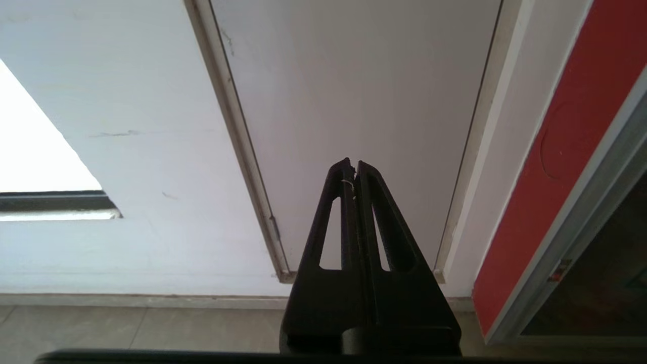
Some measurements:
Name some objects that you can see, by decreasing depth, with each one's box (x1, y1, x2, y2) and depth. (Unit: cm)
- window: [0, 60, 121, 221]; 98.7 cm
- white door: [213, 0, 499, 270]; 67.4 cm
- white door: [0, 0, 290, 295]; 67.0 cm

